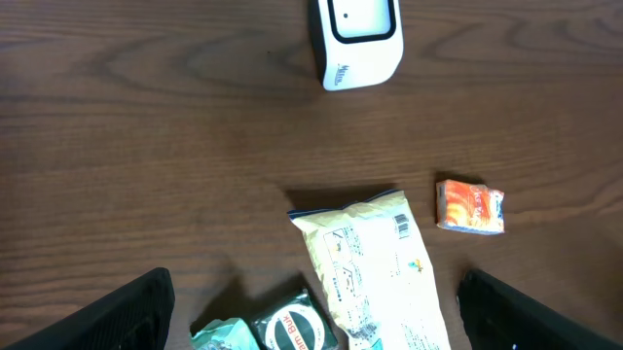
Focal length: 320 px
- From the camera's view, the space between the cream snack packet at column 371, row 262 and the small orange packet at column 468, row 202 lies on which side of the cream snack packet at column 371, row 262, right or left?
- Right
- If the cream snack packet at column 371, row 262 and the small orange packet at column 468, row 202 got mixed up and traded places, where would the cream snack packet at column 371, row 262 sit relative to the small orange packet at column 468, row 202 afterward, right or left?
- Right
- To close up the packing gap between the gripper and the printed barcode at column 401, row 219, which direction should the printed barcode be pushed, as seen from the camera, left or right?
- Left
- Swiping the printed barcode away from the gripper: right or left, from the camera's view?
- Right
